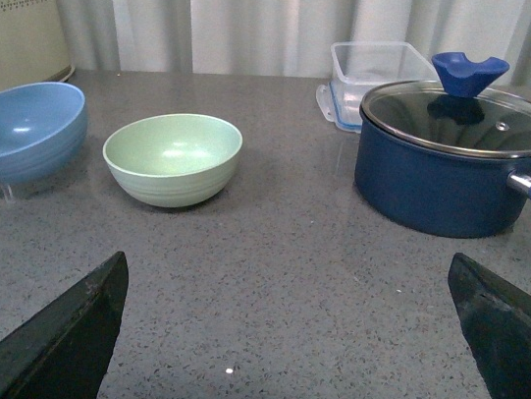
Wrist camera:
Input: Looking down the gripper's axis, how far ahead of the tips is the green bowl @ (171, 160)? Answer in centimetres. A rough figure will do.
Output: 31 centimetres
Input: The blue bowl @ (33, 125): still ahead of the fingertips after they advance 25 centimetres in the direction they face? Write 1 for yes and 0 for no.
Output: 1
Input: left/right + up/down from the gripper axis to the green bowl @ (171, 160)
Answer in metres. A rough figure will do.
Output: Left by 0.10 metres and down by 0.13 metres
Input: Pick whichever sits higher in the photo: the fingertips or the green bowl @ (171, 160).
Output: The green bowl @ (171, 160)
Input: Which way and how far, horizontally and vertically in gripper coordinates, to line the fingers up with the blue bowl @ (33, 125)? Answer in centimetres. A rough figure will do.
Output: Left by 26 centimetres and down by 11 centimetres
